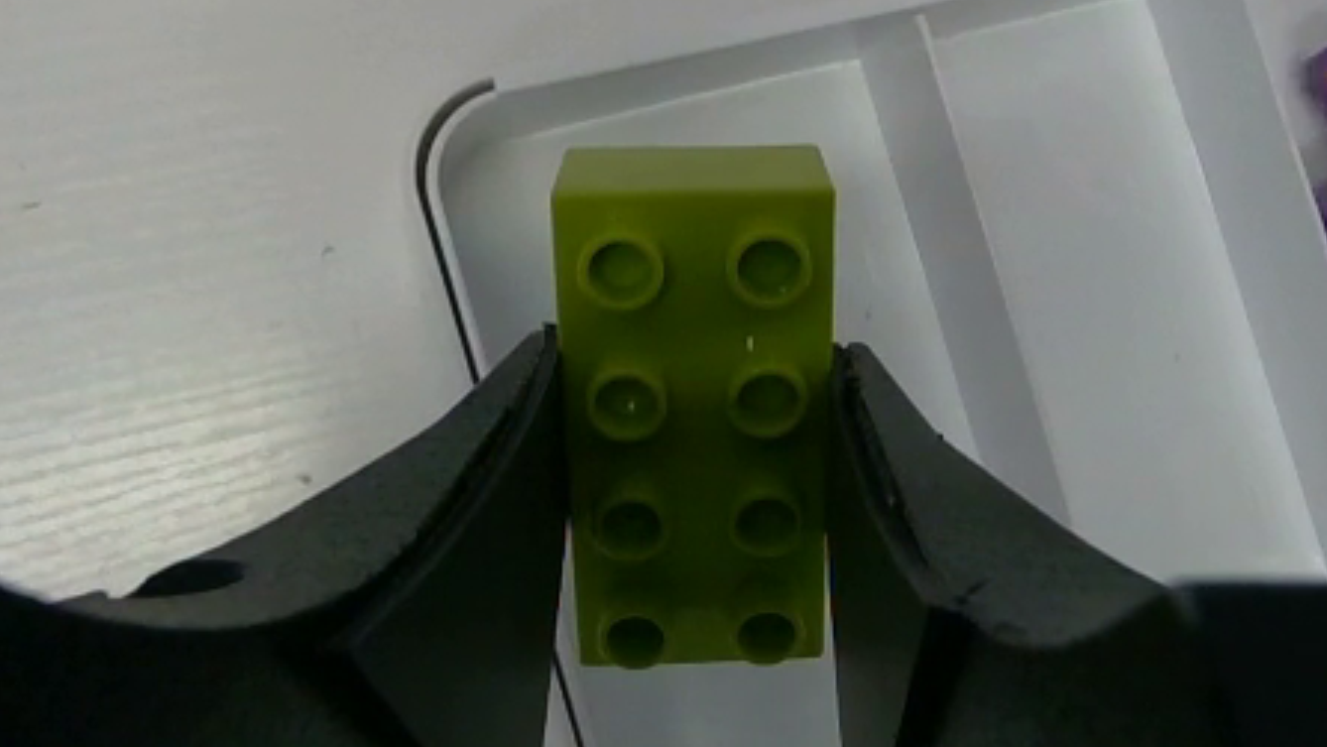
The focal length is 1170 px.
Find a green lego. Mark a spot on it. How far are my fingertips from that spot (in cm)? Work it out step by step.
Where the fingertips would meet: at (702, 360), depth ≈ 14.9 cm
Green lego: at (688, 251), depth ≈ 12.9 cm
Forward = object depth - fingertip depth = 12.9 - 14.9 = -2.0 cm
Right of the fingertips ≈ -0.1 cm
Down from the fingertips ≈ -1.4 cm
Distance = √(forward² + right² + down²) = √((-2.0)² + (-0.1)² + (-1.4)²) = 2.4 cm
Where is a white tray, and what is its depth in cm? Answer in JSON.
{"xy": [1072, 141], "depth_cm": 27.8}
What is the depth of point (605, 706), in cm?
23.0
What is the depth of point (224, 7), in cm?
23.4
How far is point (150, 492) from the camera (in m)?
0.217
